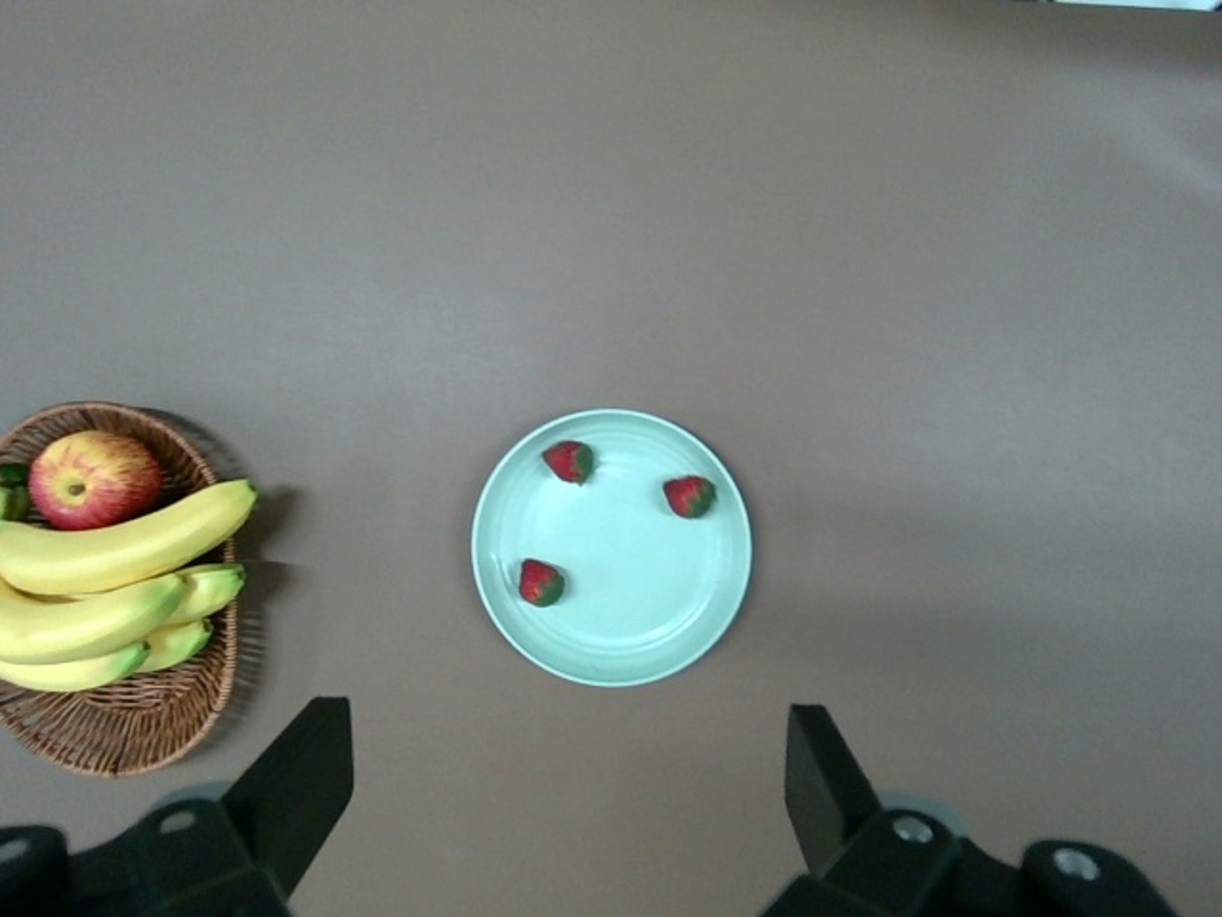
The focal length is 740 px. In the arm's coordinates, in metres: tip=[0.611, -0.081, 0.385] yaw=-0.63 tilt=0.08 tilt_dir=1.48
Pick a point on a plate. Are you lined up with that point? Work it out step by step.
Plate: at (629, 623)
Where the gripper would land: (627, 542)
Gap right in the image: about 0.000 m
Gap up in the image: about -0.061 m
Image right, in the arm's axes = (cos(yaw), sin(yaw)) = (cos(-0.63), sin(-0.63)) = (0.808, -0.589)
Image up, in the arm's axes = (-sin(yaw), cos(yaw)) = (0.589, 0.808)
Move = gap right * image right + gap up * image up = 0.000 * (0.808, -0.589) + (-0.061) * (0.589, 0.808) = (-0.036, -0.049) m
New position = tip + move = (0.611, -0.081) + (-0.036, -0.049) = (0.575, -0.130) m
Length of the move = sqrt((-0.036)^2 + (-0.049)^2) = 0.061 m
Lined up (within 0.02 m)? 0.061 >= 0.02, so no
